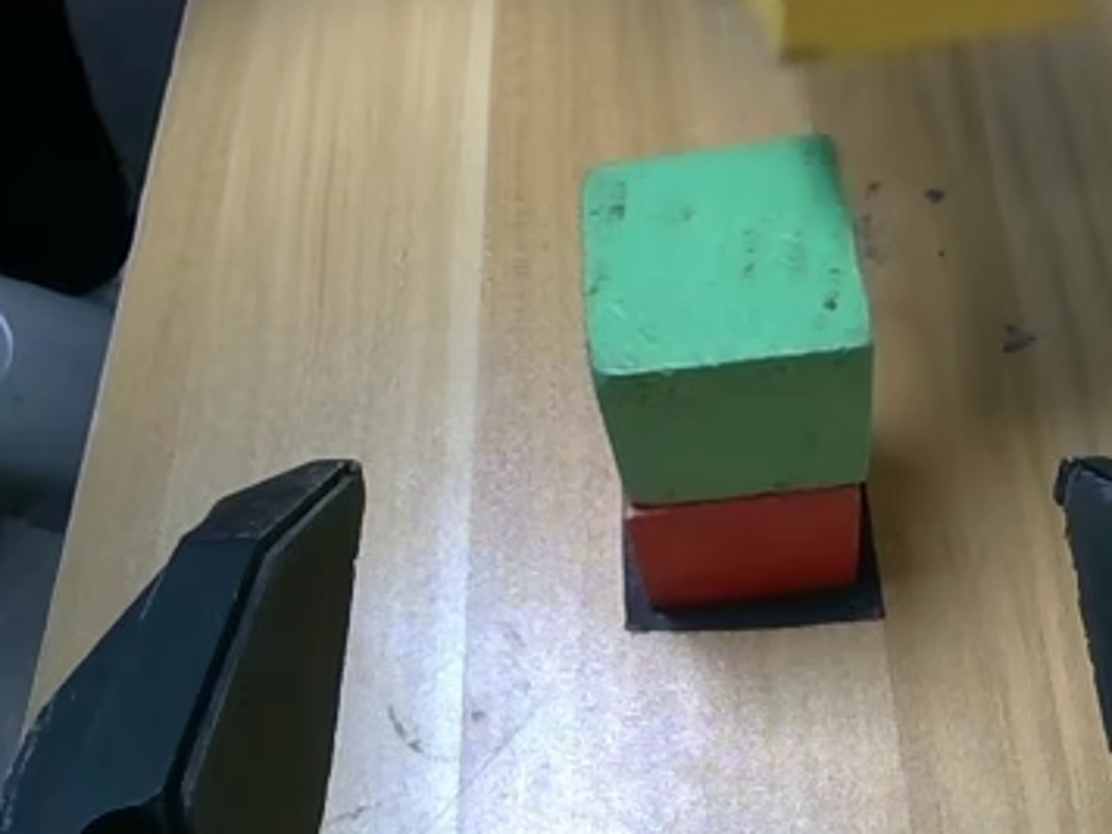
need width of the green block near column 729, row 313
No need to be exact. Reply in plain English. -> I'd estimate 0.04m.
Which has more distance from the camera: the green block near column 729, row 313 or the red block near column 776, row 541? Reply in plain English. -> Looks like the red block.
